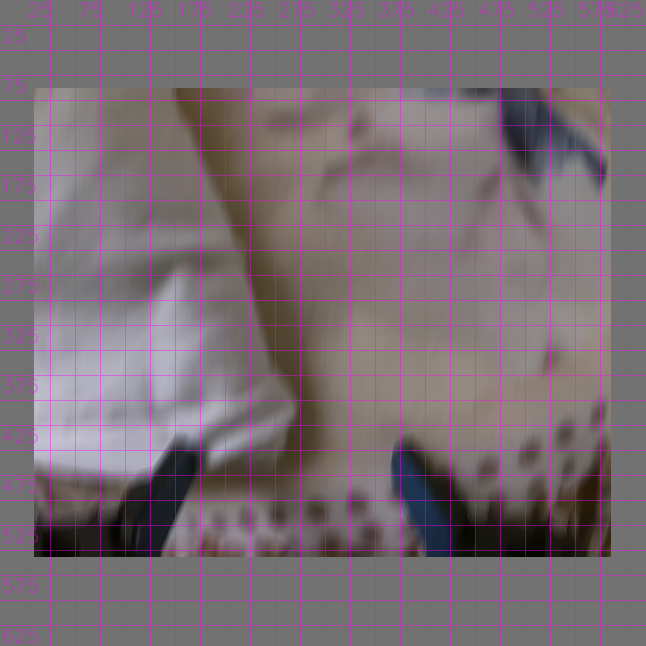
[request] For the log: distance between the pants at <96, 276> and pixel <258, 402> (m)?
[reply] 0.074 m
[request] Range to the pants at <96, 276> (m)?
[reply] 0.089 m
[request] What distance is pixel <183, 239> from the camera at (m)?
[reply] 0.092 m
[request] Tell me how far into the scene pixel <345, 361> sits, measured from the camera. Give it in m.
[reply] 0.107 m
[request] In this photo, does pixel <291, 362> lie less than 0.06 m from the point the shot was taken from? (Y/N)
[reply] N
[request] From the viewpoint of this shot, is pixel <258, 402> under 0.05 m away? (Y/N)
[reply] N
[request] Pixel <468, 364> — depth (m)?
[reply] 0.100 m
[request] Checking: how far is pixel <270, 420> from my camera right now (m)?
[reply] 0.098 m
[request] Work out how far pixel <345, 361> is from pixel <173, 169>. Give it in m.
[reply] 0.093 m
